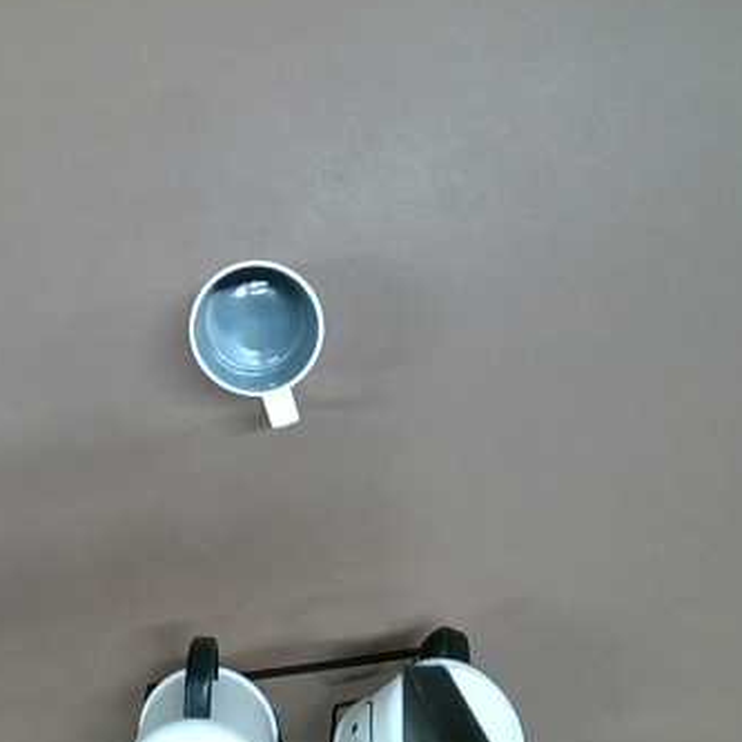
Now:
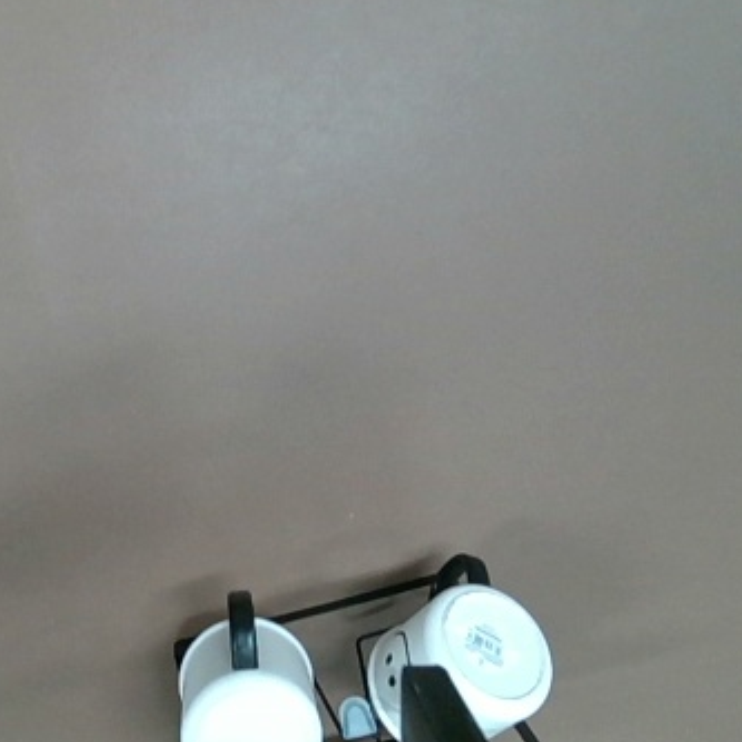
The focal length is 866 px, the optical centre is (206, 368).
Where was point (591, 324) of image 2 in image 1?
[608, 400]
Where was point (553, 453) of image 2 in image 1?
[558, 532]
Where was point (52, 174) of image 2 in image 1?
[68, 202]
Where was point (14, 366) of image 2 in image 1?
[13, 386]
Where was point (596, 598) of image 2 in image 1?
[595, 693]
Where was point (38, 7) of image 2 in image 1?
[70, 40]
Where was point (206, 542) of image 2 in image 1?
[187, 585]
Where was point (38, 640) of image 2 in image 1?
[11, 665]
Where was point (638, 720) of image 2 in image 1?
out of view
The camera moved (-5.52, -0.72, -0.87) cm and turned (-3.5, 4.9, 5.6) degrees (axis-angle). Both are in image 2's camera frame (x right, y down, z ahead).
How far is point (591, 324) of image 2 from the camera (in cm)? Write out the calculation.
In image 1: (608, 400)
Lens distortion: small
Corrected for the turn = (608, 400) rotated by (3.5, -4.9, -5.6) degrees = (520, 312)
Shift in x = 520 - 591 = -71 px
Pixels from centre = 520 - 206 = 314 px
Depth = (focal length × move right - pixels from centre × move ahead) / shift = (866 × (-5.52) - 314 × (-0.87)) / (-71) = (-4780.32 - (-273.18)) / (-71) = -4507.14 / (-71) = 63.5 cm
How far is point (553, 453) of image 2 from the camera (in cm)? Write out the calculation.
In image 1: (558, 532)
Lens distortion: small
Corrected for the turn = (558, 532) rotated by (3.5, -4.9, -5.6) degrees = (483, 444)
Shift in x = 483 - 553 = -70 px
Pixels from centre = 483 - 206 = 277 px
Depth = (focal length × move right - pixels from centre × move ahead) / shift = (866 × (-5.52) - 277 × (-0.87)) / (-70) = (-4780.32 - (-240.99)) / (-70) = -4539.33 / (-70) = 64.8 cm
